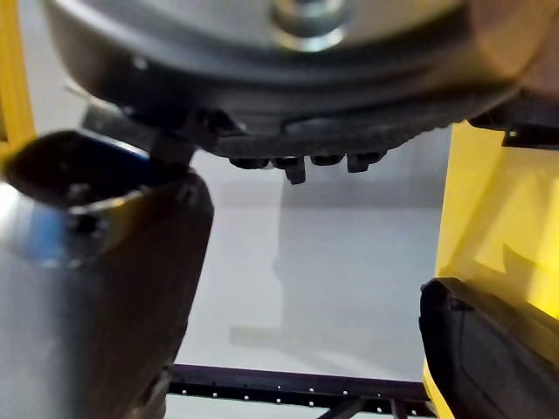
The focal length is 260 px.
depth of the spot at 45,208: 40 mm
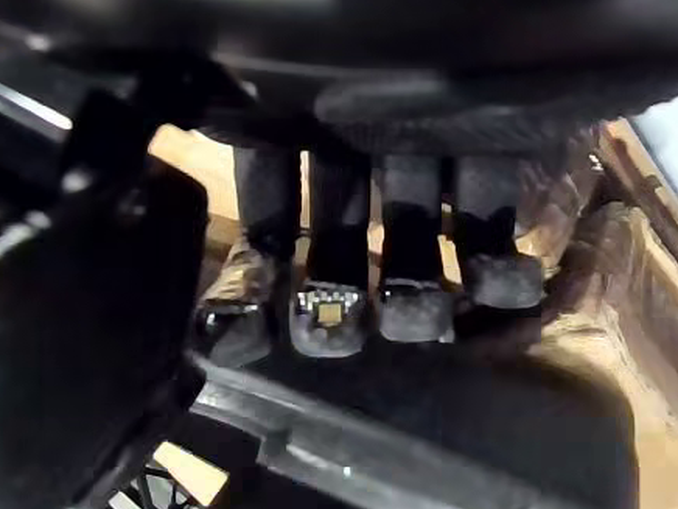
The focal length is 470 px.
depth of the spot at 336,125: 67 mm
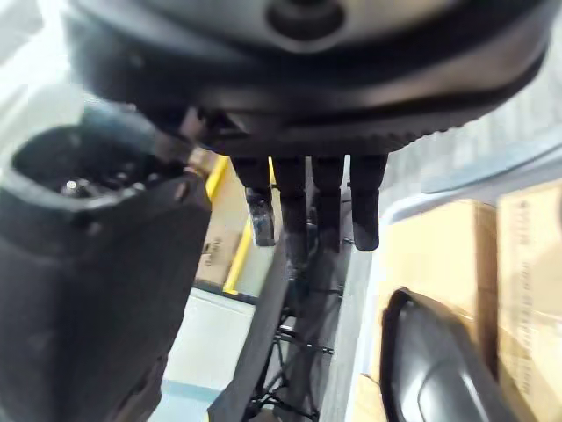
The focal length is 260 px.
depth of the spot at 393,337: 264 mm
